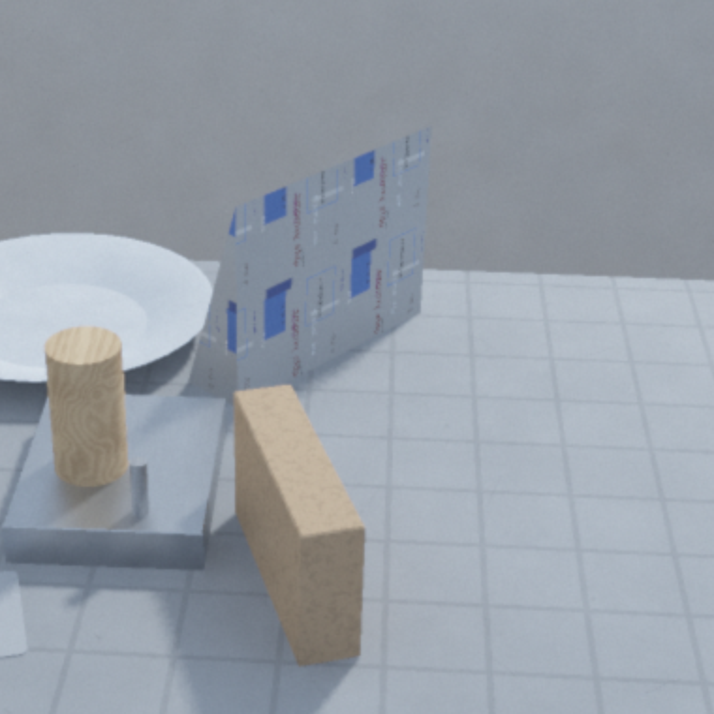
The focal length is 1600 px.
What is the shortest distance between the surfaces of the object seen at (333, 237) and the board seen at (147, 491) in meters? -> 0.022
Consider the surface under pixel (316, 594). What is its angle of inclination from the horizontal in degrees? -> 90
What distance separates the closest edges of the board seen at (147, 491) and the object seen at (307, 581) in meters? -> 0.010
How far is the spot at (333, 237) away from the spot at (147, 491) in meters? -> 0.186
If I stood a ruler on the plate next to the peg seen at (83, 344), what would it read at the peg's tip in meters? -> 0.061
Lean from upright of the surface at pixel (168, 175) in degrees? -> 0
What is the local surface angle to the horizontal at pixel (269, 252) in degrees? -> 90
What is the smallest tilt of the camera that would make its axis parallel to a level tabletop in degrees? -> 30
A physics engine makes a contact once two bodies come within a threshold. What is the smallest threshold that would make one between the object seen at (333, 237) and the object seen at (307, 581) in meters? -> 0.085
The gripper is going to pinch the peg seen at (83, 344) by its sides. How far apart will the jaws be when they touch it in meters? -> 0.032
